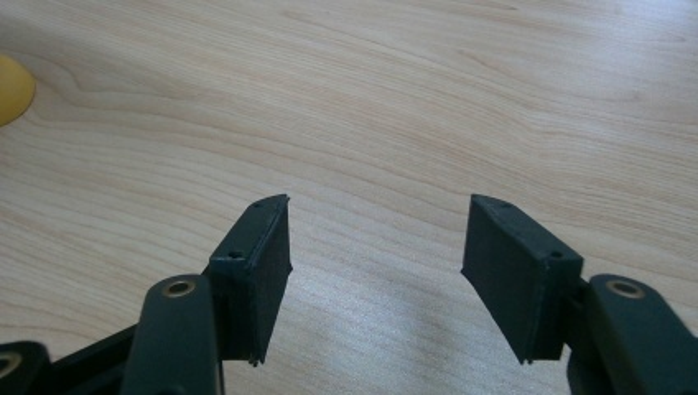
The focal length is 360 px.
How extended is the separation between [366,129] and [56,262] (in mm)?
148

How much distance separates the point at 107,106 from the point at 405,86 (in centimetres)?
16.2

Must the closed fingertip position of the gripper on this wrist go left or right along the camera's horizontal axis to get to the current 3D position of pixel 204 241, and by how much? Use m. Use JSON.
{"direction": "left", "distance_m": 0.070}

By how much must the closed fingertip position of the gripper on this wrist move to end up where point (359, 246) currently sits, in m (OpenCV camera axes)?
(-0.004, 0.014, 0.037)

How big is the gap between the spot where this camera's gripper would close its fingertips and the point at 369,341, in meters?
0.050

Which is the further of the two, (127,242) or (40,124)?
(40,124)

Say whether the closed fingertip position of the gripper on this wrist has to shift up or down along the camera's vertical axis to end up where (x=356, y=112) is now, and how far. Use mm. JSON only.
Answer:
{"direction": "up", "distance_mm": 51}

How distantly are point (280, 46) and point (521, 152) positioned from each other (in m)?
0.148

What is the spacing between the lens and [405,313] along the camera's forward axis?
0.135 metres

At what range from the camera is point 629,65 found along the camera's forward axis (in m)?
0.202

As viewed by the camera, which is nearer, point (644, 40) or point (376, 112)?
point (376, 112)

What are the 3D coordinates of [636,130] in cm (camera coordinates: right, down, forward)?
(14.5, -3.3, 17.8)

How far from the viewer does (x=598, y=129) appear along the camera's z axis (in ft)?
0.588

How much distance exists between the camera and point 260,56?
21.1 centimetres

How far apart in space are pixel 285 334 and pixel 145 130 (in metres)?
0.128

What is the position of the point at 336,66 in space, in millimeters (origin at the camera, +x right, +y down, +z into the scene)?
(-7, -75, 205)

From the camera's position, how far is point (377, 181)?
16.6cm

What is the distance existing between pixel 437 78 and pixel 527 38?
6.8 centimetres

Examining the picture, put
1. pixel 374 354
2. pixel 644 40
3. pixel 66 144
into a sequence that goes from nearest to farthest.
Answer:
pixel 374 354
pixel 66 144
pixel 644 40

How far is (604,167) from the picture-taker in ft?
0.551

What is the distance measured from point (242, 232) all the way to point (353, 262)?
73 millimetres

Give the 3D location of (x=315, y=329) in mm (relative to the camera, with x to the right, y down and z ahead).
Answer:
(-12, 49, 133)

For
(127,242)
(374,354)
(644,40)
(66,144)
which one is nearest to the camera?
(374,354)

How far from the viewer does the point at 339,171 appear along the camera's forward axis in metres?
0.169

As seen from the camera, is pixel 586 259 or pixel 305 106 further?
pixel 305 106

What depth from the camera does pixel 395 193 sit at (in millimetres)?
162

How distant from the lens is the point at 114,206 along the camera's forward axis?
0.160 meters
